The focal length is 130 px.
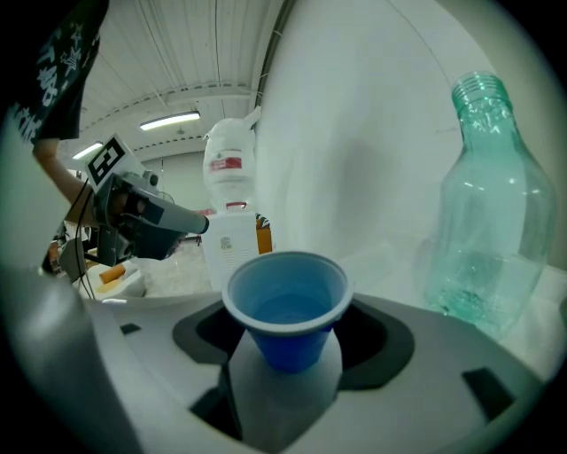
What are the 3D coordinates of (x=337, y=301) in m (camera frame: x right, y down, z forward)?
(0.039, 0.058, 0.091)

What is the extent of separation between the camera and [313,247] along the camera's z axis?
663 mm

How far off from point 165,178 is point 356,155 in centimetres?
477.1

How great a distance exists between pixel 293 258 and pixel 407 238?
27.1 cm

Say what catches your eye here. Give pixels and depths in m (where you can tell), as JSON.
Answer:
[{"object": "cup", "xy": [285, 306], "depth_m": 0.115}, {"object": "bottle", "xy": [483, 221]}]

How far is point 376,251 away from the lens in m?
0.229

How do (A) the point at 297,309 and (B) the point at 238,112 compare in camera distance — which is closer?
(A) the point at 297,309

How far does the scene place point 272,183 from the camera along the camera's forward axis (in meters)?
1.418

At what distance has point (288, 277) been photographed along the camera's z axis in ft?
0.371

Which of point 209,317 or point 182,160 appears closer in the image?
point 209,317

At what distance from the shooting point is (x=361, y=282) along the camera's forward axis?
0.171m

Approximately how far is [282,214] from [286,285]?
3.504 ft

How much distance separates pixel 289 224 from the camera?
1.002m

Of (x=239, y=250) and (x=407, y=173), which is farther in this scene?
(x=239, y=250)

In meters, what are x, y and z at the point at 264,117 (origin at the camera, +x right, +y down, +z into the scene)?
(-0.319, -1.538, 1.597)

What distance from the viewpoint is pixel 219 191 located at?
61.4 cm

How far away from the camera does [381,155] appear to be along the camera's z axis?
261 millimetres

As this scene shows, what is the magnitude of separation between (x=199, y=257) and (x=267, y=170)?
204.5 cm
